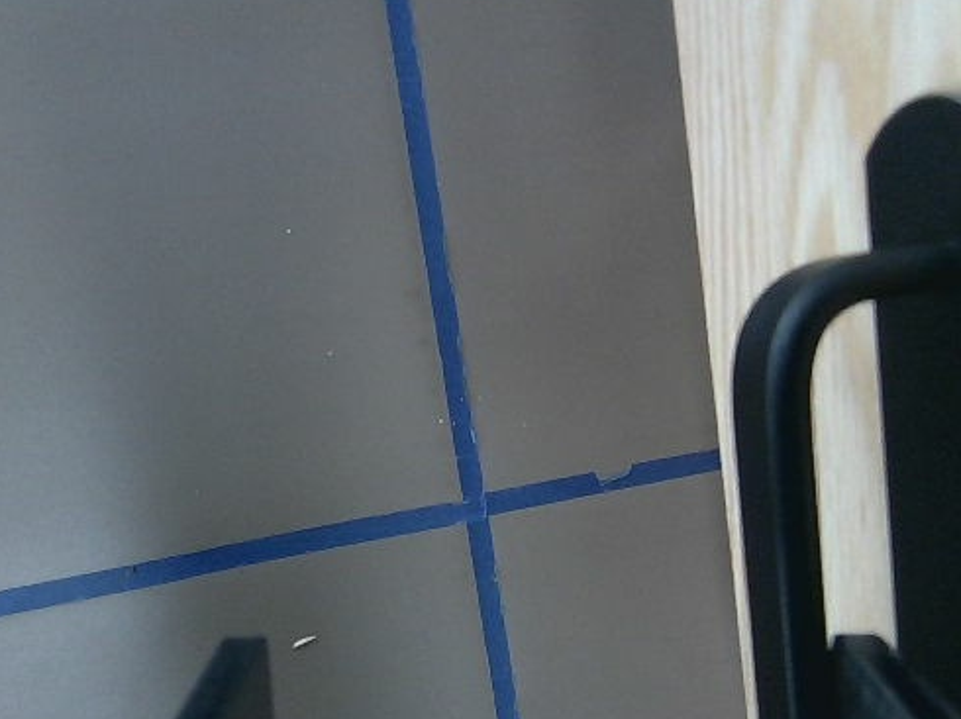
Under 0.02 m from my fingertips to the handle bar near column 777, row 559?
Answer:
no
